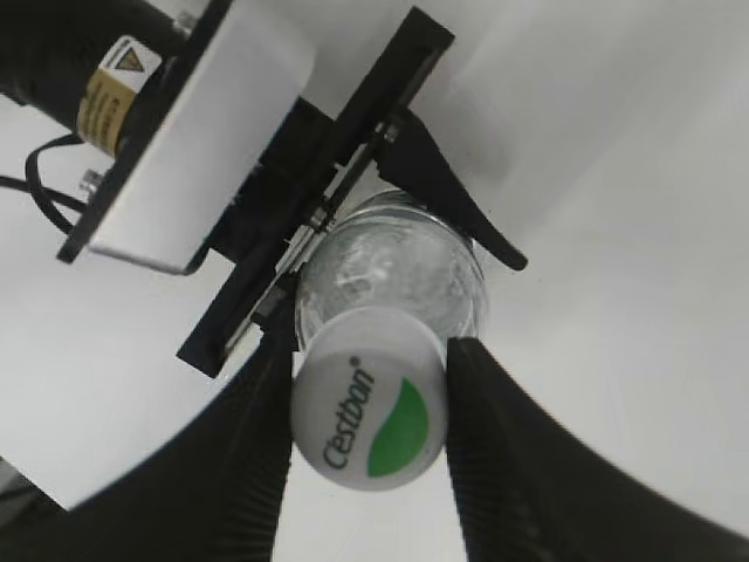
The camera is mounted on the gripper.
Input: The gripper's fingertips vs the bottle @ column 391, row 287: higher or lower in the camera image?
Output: Lower.
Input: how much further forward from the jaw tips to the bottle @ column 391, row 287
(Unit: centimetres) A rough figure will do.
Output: 3 cm.
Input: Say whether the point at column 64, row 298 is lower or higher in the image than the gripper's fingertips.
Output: Higher.
